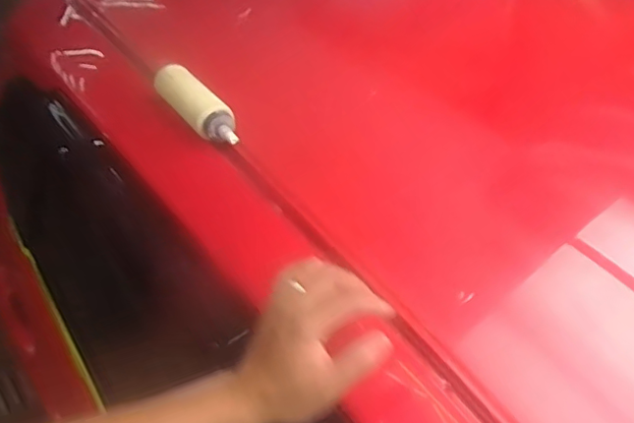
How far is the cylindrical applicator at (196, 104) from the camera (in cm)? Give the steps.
Opposite edges: (160, 67), (236, 143)
Actual size ~ 14.8 cm
Apparent size = sqrt((236 - 160)**2 + (143 - 67)**2) = 107 px
Focal length ~ 570 px
Distance from the camera = focal length * actual size / apparent size = 570 * 14.8 / 107 = 78.8 cm
